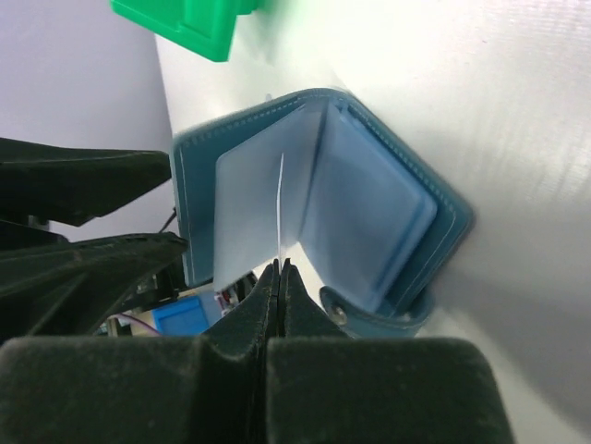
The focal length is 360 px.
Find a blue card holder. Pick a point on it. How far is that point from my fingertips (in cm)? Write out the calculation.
Where the fingertips would meet: pixel (283, 272), depth: about 14.9 cm
Blue card holder: pixel (376, 221), depth: about 15.2 cm
Forward = object depth - fingertip depth = 15.2 - 14.9 = 0.3 cm
Right of the fingertips: about 3.9 cm
Down from the fingertips: about -2.1 cm
Distance = sqrt(forward^2 + right^2 + down^2) = sqrt(0.3^2 + 3.9^2 + (-2.1)^2) = 4.4 cm
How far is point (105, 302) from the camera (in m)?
0.159
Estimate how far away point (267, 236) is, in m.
0.195
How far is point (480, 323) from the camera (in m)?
0.123
